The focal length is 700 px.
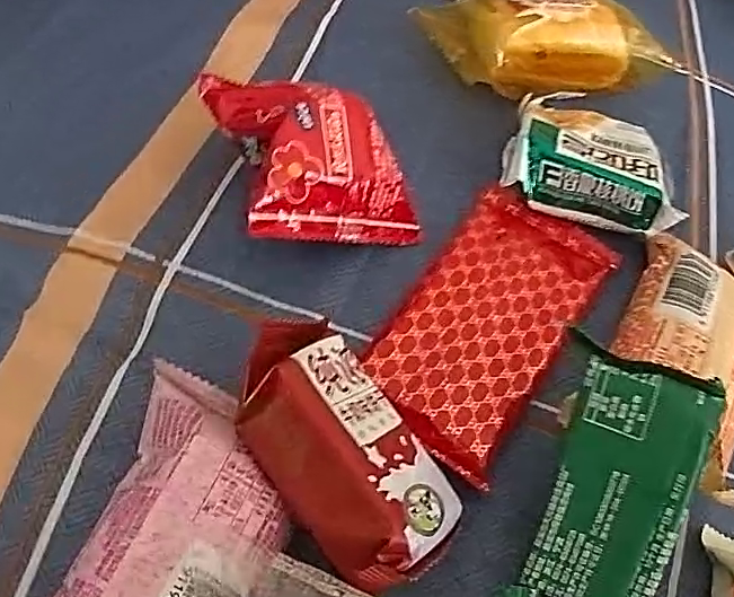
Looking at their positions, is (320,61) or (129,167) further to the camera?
(320,61)

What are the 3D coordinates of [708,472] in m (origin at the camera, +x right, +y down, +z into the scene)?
(0.112, 0.049, 0.199)

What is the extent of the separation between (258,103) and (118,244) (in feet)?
0.250

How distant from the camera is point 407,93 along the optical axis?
0.311m

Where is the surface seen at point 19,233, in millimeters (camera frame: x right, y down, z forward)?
(-138, -30, 255)

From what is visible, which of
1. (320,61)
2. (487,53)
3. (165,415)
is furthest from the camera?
(320,61)

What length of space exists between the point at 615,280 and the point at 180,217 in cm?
17.1

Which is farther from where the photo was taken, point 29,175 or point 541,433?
point 29,175

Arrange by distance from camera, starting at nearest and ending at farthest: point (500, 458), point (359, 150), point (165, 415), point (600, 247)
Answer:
point (165, 415)
point (500, 458)
point (359, 150)
point (600, 247)

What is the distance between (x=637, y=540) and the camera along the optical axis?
17.6cm

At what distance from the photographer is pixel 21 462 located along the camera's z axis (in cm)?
20.3

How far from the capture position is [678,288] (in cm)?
23.3

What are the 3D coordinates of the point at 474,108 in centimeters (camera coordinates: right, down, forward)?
(5.1, -8.7, 30.9)

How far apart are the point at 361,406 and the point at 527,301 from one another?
8.6 centimetres

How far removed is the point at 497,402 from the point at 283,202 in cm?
9.5

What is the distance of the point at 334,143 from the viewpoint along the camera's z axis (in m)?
0.239

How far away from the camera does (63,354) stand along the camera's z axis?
8.89 inches

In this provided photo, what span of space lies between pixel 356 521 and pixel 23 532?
0.110 m

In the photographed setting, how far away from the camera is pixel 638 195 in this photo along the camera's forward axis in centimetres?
24.7

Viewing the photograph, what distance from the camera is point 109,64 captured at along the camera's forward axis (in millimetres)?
318

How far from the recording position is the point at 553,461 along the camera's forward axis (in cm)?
22.0

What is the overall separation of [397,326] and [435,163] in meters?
0.088

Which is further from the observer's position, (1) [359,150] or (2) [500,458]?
(1) [359,150]
